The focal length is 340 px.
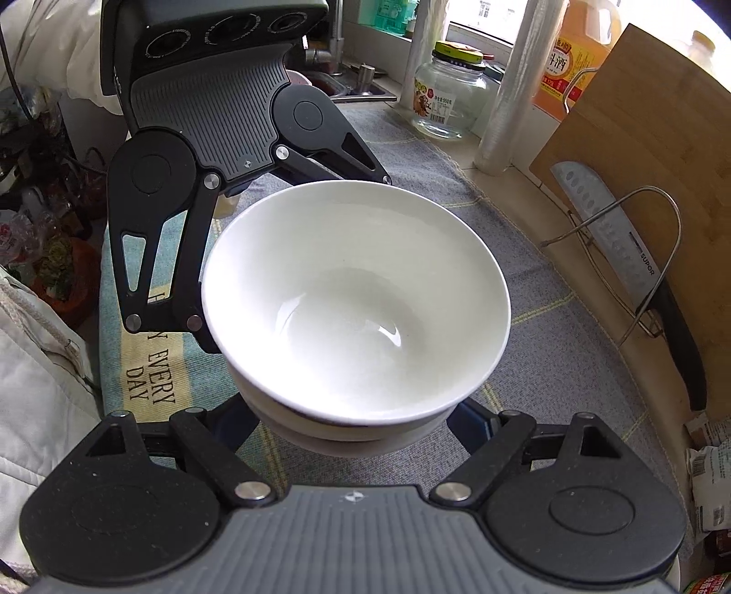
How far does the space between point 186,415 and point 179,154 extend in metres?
0.104

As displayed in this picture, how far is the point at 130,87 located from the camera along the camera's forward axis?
0.306ft

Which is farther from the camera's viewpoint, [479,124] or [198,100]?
[479,124]

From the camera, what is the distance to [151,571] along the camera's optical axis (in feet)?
0.098

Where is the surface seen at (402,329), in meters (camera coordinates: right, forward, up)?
(0.020, 0.142, -0.007)

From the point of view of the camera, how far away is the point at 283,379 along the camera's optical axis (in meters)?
0.122

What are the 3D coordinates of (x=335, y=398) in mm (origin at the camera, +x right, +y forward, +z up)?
(-7, 123, -31)

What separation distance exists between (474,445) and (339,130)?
162 millimetres

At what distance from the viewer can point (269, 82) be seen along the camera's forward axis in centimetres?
13.6

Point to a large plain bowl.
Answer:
[357, 293]

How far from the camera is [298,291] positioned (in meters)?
0.142

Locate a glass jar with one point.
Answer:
(450,92)

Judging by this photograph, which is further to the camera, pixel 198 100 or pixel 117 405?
pixel 117 405

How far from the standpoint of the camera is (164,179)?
0.382 ft

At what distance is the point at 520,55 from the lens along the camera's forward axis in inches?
10.77

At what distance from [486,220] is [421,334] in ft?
0.860

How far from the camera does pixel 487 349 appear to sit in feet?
0.340

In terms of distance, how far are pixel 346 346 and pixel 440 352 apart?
3.8cm

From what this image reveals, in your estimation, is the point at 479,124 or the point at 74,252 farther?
the point at 74,252
